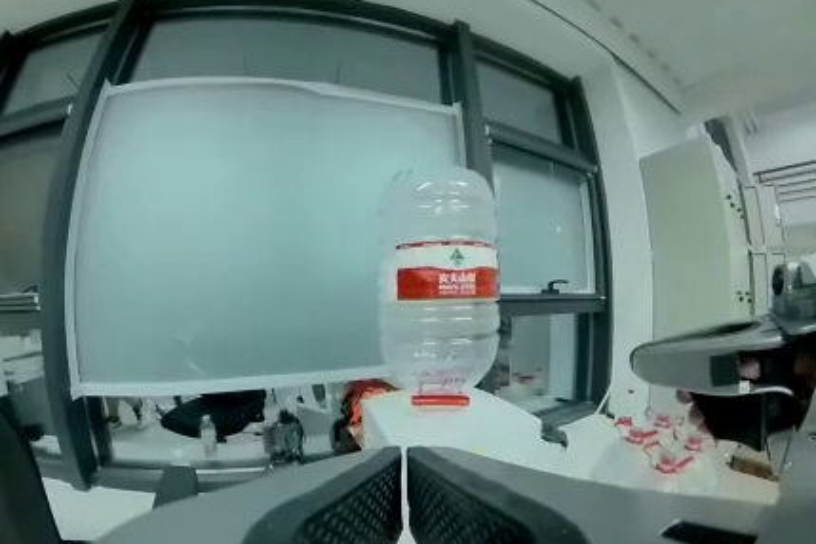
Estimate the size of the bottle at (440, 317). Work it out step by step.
True size ≈ 41.3 cm
Opposite edges: (440, 170), (440, 400)
Size in pixels = 400 - 170 = 230 px
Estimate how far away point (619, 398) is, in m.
1.335
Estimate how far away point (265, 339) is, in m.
0.958
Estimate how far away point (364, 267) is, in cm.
106.5
